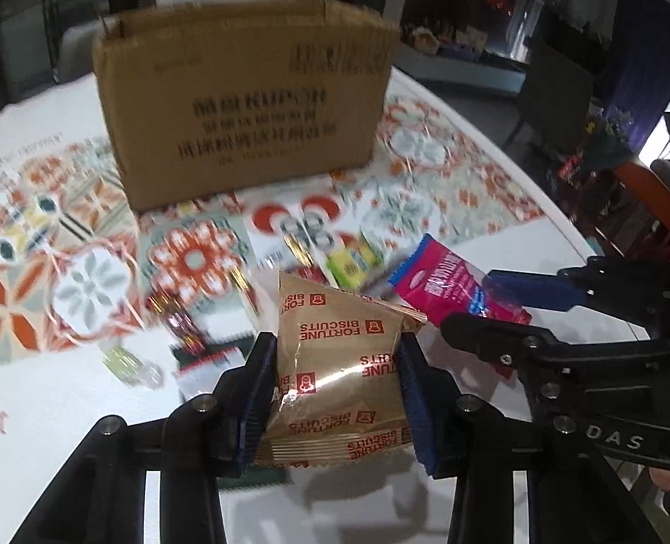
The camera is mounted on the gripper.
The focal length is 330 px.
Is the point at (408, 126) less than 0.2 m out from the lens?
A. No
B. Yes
A

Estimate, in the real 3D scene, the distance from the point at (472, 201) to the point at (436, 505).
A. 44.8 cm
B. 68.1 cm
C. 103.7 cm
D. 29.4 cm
D

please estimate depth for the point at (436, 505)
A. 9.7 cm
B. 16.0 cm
B

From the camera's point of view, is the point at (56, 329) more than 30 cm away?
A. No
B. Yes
A

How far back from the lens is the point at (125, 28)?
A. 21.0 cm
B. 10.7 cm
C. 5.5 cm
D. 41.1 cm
A

